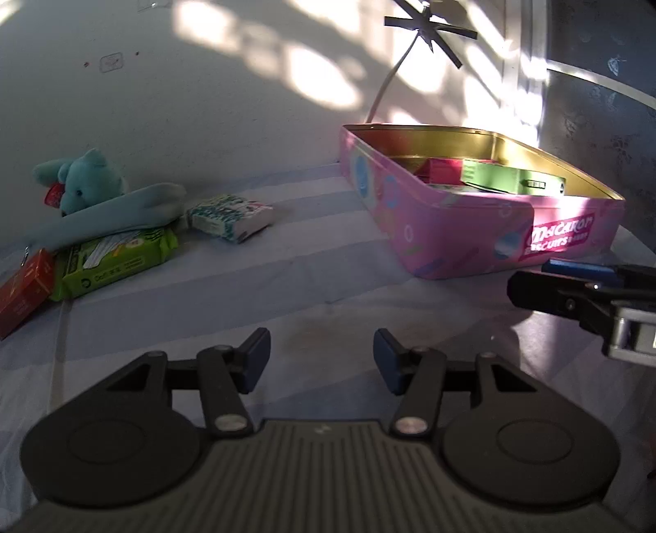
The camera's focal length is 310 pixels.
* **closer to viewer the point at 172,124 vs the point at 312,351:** the point at 312,351
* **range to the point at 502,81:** 20.5 in
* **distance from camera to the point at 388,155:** 18.6 in
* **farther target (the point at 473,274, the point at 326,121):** the point at 326,121
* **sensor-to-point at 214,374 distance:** 3.2 in
